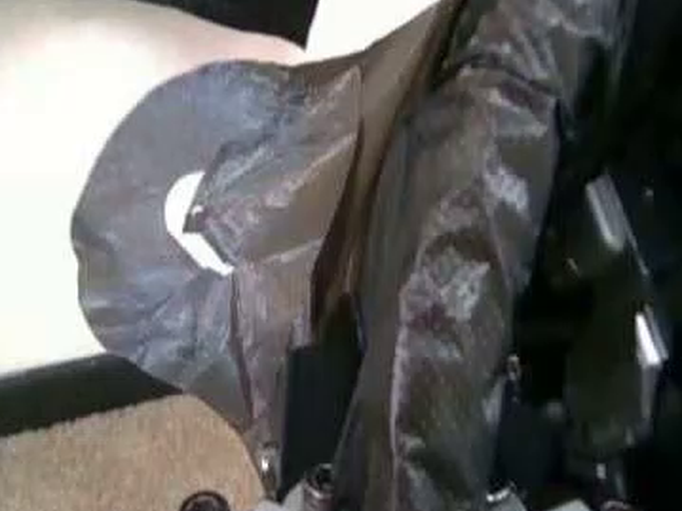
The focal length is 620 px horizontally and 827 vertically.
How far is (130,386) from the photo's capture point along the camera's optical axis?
56.9 centimetres

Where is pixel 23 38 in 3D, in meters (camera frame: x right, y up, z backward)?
(-0.201, 0.102, -0.391)

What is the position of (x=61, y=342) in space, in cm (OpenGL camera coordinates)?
(-24.0, -5.6, -51.5)

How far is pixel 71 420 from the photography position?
554mm

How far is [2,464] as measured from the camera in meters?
0.509

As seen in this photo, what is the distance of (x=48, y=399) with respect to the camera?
20.94 inches

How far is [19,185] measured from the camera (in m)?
0.432

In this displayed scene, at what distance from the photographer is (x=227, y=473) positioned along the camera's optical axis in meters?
0.566

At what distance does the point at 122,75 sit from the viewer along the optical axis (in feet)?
1.409

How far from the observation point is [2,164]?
42.0cm

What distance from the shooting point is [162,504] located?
1.736 feet
